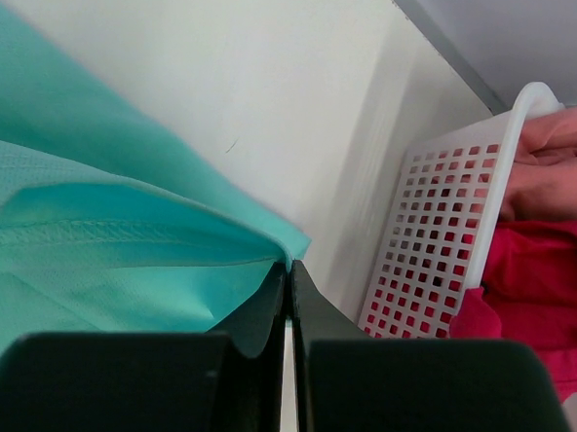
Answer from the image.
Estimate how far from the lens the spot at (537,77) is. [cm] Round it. 40 cm.
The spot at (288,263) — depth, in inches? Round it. Its depth is about 5 in.
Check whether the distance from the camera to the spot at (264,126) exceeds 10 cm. yep
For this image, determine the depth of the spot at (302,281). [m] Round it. I'd say 0.12 m.
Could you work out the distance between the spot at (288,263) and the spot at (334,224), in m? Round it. The distance is about 0.16 m.
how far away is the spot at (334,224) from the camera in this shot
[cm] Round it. About 30 cm from the camera.
